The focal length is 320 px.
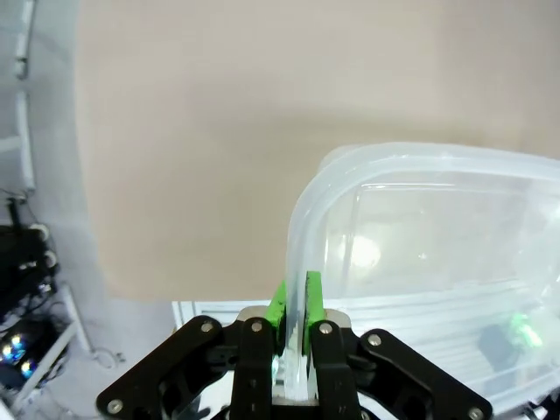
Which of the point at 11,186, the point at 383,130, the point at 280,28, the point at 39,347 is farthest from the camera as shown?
the point at 39,347

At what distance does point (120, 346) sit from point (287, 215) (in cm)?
167.0

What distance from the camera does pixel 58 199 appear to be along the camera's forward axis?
1.266 meters

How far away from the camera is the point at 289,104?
34.8 cm

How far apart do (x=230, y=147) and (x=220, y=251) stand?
0.447 ft

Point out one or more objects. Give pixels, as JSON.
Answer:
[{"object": "basket", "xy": [420, 227]}]

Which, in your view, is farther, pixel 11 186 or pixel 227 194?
pixel 11 186

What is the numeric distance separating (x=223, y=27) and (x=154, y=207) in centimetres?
23.8

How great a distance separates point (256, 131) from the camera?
0.358 m

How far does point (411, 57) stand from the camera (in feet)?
1.070

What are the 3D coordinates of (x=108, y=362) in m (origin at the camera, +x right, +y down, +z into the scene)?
(-1.055, 0.909, 1.598)

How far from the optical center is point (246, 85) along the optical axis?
0.340 metres

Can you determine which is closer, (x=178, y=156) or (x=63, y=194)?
(x=178, y=156)

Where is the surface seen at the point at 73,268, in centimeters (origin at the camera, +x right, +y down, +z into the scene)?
(-107.2, 27.8, 138.4)

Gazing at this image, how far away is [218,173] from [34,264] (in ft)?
4.560

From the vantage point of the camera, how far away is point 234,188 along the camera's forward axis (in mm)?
381

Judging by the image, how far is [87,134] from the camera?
1.164 feet

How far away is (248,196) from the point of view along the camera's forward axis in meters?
0.384
